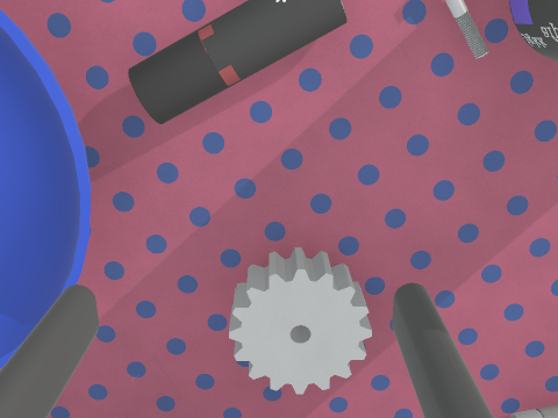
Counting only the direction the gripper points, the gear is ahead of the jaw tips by 6 cm.
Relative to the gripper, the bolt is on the right.
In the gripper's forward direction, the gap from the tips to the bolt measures 8 cm.
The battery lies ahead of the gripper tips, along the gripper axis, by 6 cm.
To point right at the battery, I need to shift 1 cm to the left and 6 cm up.
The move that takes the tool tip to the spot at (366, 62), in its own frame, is 4 cm to the right, 5 cm up and 8 cm forward.
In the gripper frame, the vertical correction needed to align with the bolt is 6 cm up.
